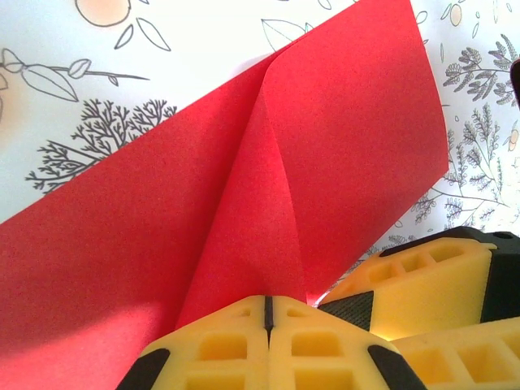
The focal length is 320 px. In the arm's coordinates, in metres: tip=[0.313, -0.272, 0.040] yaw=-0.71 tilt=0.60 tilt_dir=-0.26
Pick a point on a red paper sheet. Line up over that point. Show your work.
Red paper sheet: pixel (258, 191)
Going straight down, the gripper lands at: (232, 280)
Error right in the image ≈ 0.002 m
Error up in the image ≈ 0.035 m
Image right, in the arm's axes = (cos(yaw), sin(yaw)) = (cos(-0.71), sin(-0.71)) = (0.758, -0.652)
Image up, in the arm's axes = (-sin(yaw), cos(yaw)) = (0.652, 0.758)
Move = error right · image right + error up · image up = 0.002 · (0.758, -0.652) + 0.035 · (0.652, 0.758) = (0.024, 0.025) m
Goal = tip + move = (0.313, -0.272) + (0.024, 0.025) = (0.337, -0.247) m
Distance to move = √(0.024² + 0.025²) = 0.035 m
Lined up before the move (within 0.02 m)? 0.035 ≥ 0.02, so no
